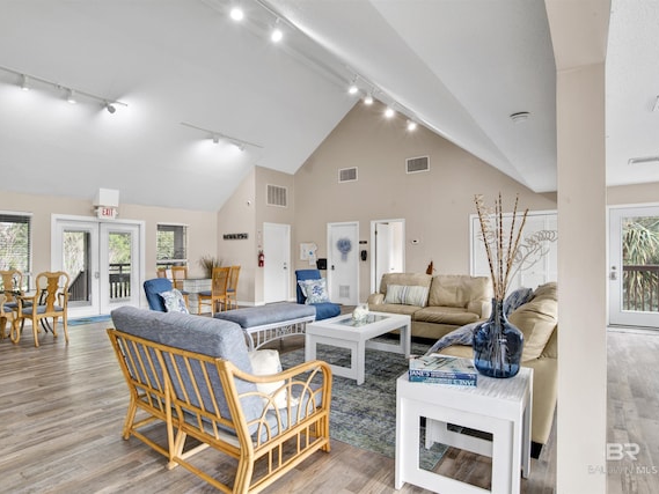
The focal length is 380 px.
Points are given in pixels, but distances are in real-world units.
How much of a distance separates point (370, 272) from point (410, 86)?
5541 millimetres

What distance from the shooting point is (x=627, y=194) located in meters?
6.07

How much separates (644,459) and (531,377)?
3.26 feet

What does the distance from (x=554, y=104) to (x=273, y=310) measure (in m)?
3.32

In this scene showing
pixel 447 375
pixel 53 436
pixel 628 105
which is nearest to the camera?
pixel 447 375

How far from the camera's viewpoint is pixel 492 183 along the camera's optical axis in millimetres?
6913

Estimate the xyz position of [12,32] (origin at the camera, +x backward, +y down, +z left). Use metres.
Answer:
(-4.09, -2.40, 3.56)

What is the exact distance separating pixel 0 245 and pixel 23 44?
3.43 m

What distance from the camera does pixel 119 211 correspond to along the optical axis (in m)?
7.33

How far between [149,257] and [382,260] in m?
4.99

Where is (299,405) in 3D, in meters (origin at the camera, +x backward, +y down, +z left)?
(-1.98, 0.83, 0.16)

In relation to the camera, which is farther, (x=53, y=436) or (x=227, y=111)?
(x=227, y=111)

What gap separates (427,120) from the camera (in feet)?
14.3

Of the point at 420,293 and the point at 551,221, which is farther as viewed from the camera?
the point at 551,221

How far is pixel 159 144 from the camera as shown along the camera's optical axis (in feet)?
21.7

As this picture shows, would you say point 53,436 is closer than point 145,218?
Yes

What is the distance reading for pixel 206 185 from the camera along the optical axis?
322 inches

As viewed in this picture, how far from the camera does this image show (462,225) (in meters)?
7.18

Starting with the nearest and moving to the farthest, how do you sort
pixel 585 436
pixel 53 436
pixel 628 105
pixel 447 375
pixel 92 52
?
pixel 585 436
pixel 447 375
pixel 53 436
pixel 628 105
pixel 92 52

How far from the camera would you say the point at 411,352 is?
4608 mm

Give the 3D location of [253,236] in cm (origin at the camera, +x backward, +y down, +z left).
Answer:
(-838, -23, 171)

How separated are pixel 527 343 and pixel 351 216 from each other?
20.4 feet

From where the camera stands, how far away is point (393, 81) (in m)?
3.03
